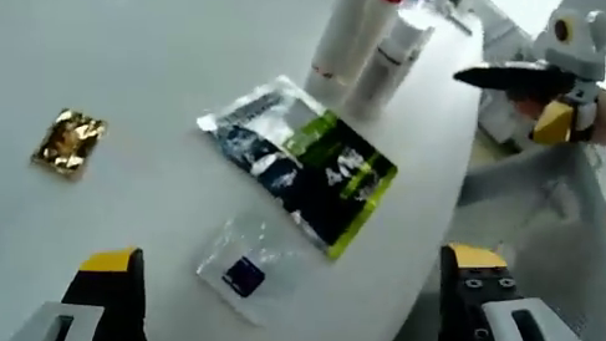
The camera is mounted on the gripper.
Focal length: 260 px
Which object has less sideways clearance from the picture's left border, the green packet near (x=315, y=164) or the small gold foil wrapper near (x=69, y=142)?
The small gold foil wrapper.
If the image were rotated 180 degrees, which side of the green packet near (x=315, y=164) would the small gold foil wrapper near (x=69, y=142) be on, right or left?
Right.
